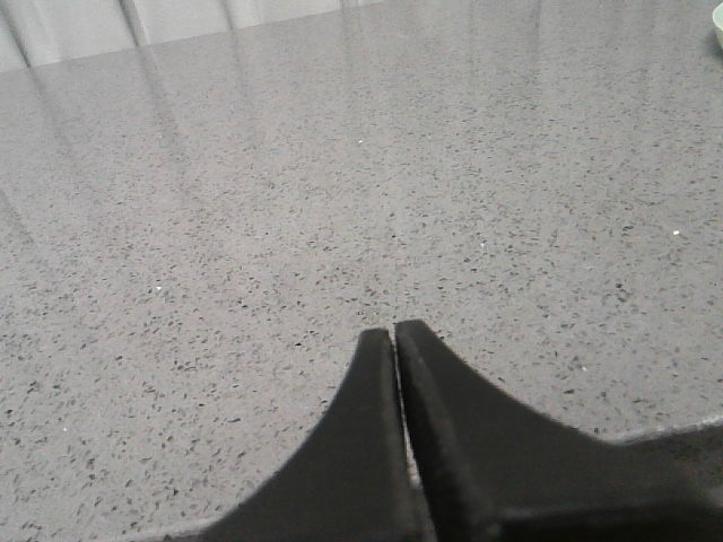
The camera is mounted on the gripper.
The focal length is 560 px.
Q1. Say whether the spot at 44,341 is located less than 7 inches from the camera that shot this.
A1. Nope.

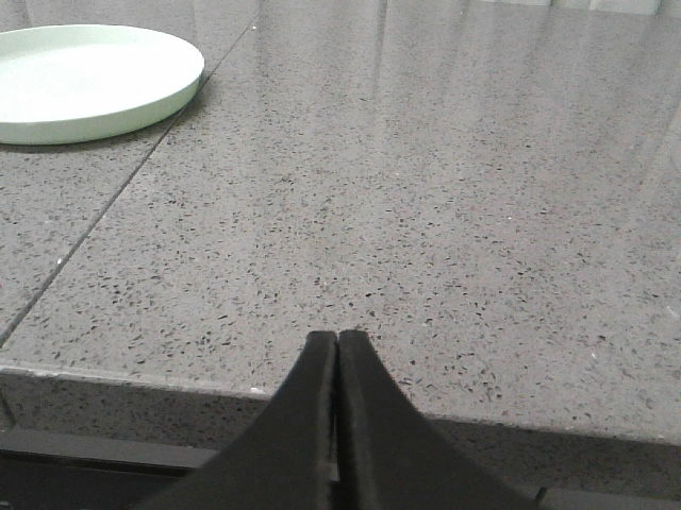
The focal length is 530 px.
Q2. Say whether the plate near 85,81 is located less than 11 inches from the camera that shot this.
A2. Nope.

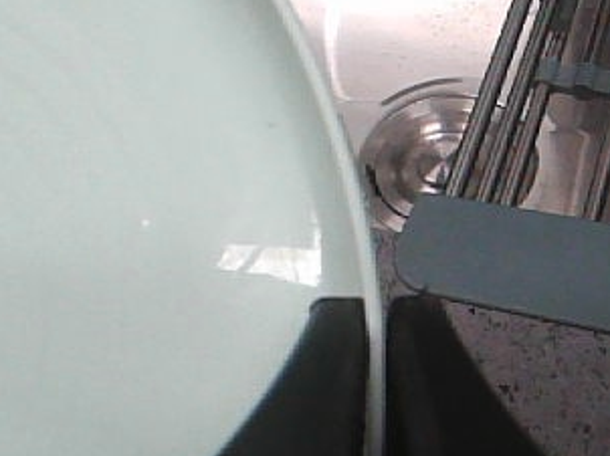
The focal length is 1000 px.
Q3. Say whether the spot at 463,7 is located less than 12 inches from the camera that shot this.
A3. Nope.

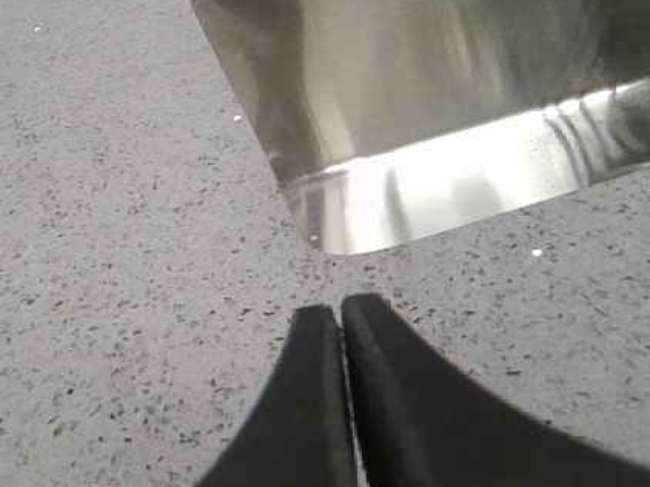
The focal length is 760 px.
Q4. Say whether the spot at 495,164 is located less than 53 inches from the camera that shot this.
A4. Yep.

